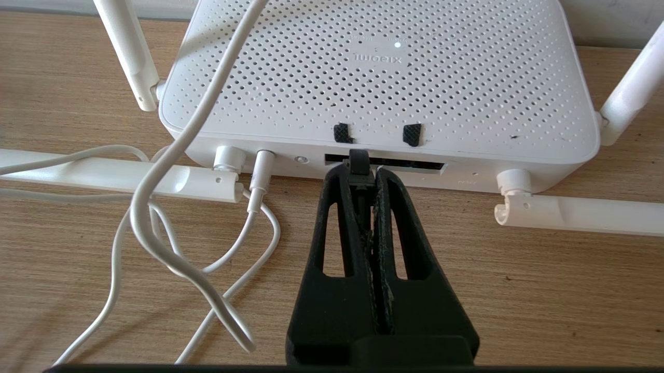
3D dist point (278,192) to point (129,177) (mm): 74
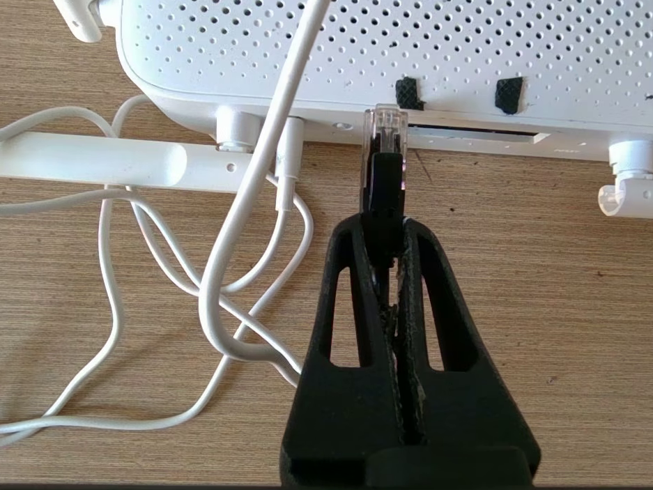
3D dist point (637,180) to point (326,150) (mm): 114
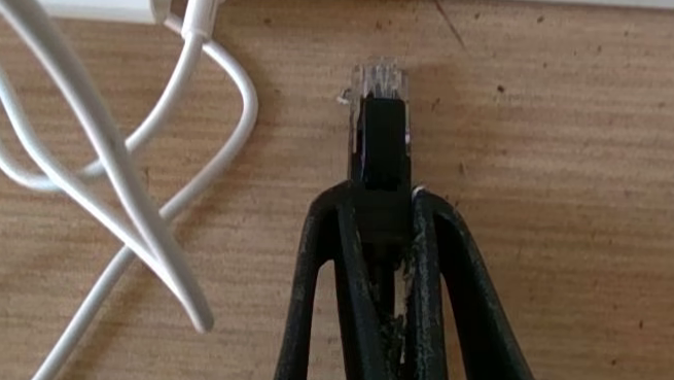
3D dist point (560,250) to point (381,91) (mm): 51
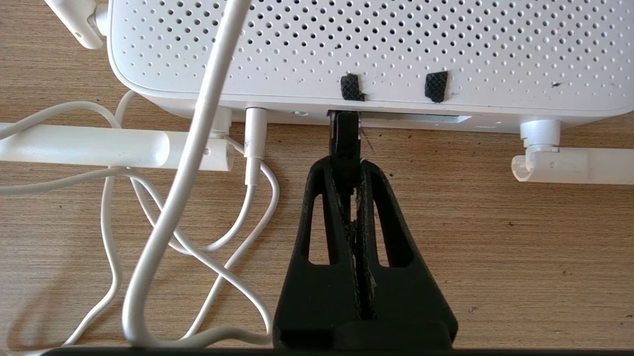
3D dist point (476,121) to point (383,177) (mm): 58
